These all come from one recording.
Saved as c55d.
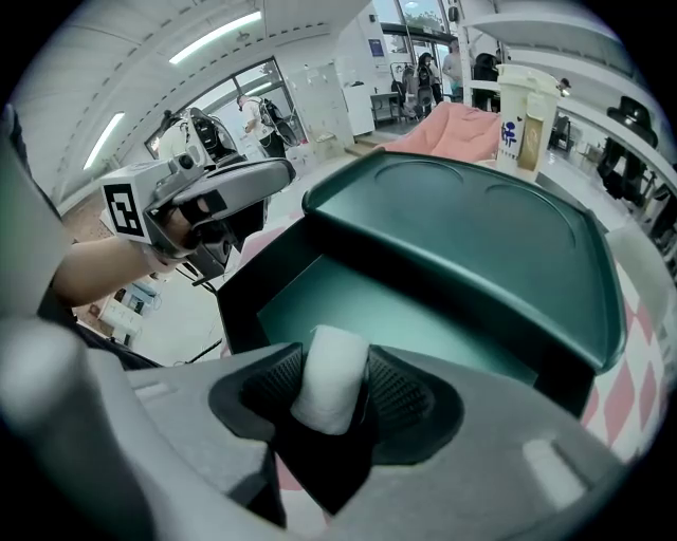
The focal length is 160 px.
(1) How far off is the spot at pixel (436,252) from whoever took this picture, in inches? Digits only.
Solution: 3.2
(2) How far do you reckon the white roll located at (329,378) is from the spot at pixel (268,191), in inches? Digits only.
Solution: 5.9
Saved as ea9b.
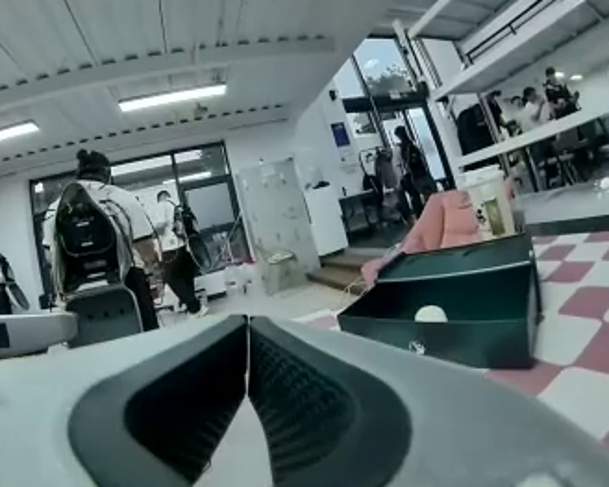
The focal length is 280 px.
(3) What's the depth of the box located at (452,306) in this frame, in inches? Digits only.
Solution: 17.0
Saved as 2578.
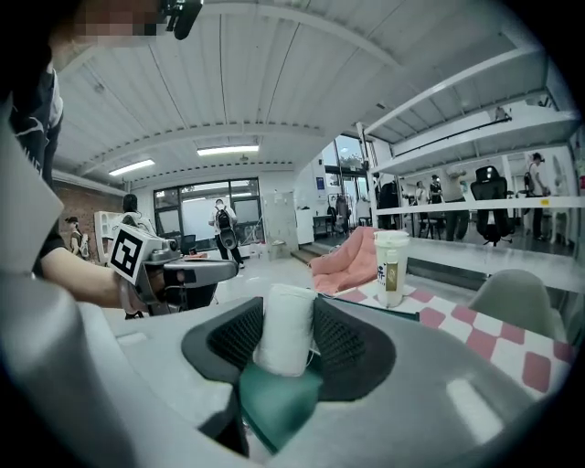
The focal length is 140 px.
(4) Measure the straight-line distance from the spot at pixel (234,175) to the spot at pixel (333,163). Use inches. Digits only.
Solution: 153.1
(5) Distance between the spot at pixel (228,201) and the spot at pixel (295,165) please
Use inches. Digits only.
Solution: 99.2
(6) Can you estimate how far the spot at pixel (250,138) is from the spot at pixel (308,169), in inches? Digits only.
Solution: 98.5
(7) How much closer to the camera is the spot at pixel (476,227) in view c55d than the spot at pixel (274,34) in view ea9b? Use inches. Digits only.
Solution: 93.7
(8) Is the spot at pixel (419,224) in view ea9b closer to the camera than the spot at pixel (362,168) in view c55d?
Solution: Nope.
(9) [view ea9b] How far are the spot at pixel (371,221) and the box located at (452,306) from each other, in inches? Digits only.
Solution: 191.8
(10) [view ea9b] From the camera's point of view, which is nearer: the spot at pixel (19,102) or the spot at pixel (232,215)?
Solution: spot at pixel (19,102)
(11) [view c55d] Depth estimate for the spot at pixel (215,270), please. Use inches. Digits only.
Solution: 6.8
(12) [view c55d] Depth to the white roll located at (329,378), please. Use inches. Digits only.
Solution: 3.1
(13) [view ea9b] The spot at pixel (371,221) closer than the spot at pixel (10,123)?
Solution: Nope.
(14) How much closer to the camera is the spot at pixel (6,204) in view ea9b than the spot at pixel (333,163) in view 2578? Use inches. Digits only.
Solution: 86.1
